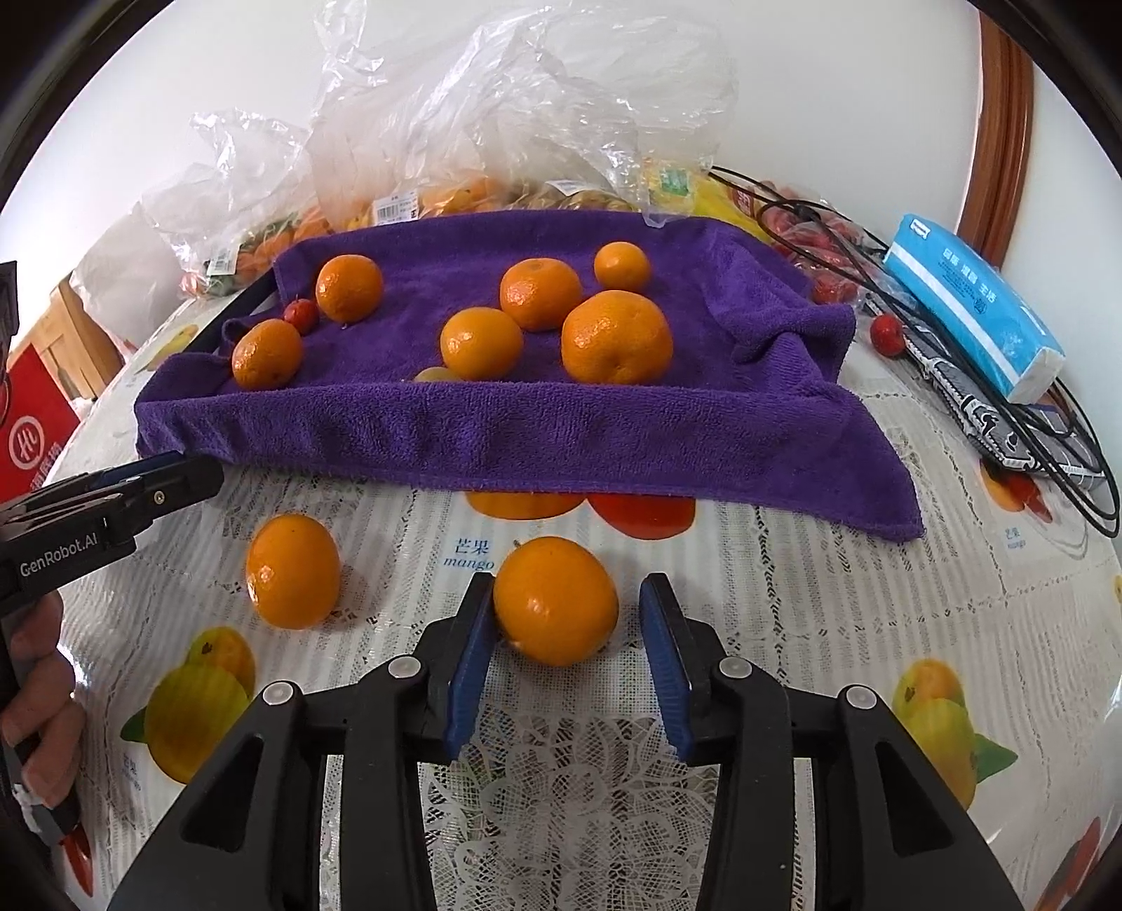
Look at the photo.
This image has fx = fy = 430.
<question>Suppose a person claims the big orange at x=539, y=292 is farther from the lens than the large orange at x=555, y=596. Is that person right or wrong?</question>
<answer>right</answer>
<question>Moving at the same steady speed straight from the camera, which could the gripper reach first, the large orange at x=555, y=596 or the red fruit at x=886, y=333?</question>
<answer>the large orange</answer>
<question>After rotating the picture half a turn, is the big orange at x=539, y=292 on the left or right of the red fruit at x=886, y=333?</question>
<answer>right</answer>
